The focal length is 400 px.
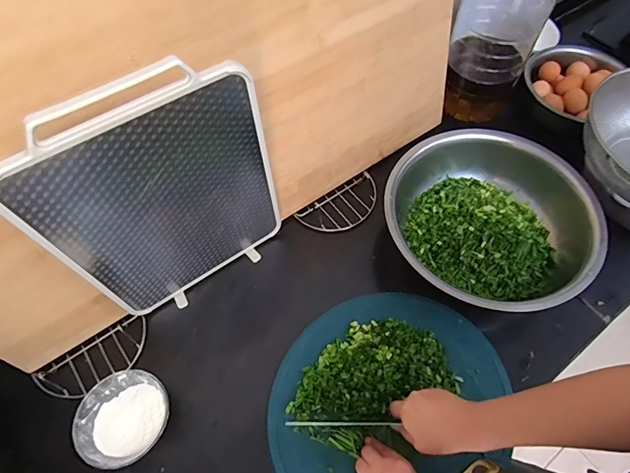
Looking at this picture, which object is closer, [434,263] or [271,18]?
[271,18]

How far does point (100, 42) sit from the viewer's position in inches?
16.75

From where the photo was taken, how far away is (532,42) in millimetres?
757

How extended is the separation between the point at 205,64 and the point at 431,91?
470mm

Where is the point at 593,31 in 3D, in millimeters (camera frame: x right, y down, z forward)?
(729, -535, 1019)

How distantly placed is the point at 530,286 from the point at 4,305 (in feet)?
2.53

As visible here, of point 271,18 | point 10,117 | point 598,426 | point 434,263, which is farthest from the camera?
point 434,263

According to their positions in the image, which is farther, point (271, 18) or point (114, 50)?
point (271, 18)

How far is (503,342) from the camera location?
0.63m

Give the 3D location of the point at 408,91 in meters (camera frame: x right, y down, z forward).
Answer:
(0.177, -0.271, 0.746)

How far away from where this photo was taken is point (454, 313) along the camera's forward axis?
640 mm

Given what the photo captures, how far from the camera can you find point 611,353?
1.75 meters

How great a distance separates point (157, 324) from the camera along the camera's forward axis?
2.131ft

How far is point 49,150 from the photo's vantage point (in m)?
0.38

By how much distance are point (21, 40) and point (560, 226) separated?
81.9 centimetres

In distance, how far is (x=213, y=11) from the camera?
1.534 ft

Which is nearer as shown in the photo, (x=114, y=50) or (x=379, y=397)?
(x=114, y=50)

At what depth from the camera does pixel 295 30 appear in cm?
55.0

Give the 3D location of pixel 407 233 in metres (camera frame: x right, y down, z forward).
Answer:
(0.168, -0.005, 0.709)

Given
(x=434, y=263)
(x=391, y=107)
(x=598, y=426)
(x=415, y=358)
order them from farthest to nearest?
1. (x=391, y=107)
2. (x=434, y=263)
3. (x=415, y=358)
4. (x=598, y=426)

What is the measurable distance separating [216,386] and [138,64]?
0.47 meters

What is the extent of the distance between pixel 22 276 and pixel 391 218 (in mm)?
522

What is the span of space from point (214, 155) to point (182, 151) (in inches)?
1.79
